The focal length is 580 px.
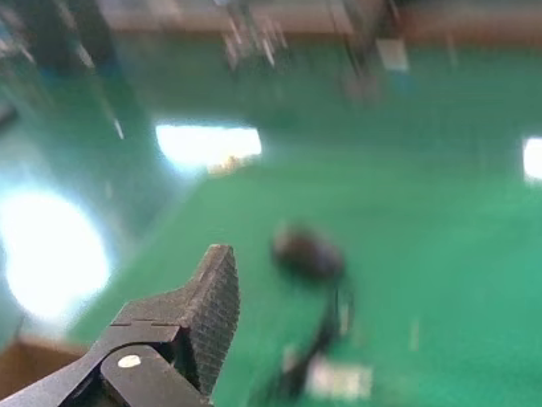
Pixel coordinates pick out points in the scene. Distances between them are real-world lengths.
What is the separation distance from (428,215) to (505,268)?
13.5 centimetres

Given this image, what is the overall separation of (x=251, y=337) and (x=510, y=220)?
1.190ft

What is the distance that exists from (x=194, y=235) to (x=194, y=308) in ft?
2.23

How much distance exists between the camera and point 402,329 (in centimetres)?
61.5

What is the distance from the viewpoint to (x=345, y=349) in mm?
610

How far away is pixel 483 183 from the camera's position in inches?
30.76

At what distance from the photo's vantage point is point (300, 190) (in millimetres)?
843

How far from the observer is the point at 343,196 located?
31.96 inches

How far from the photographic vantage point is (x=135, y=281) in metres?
0.75

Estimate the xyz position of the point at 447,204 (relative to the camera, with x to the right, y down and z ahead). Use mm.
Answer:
(240, 1, 759)

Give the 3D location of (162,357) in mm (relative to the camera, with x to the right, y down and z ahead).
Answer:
(-19, 28, 111)

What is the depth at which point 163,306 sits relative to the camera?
0.429 feet

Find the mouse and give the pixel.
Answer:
(308, 253)

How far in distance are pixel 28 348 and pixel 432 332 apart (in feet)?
1.39

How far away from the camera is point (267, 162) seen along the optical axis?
35.76 inches
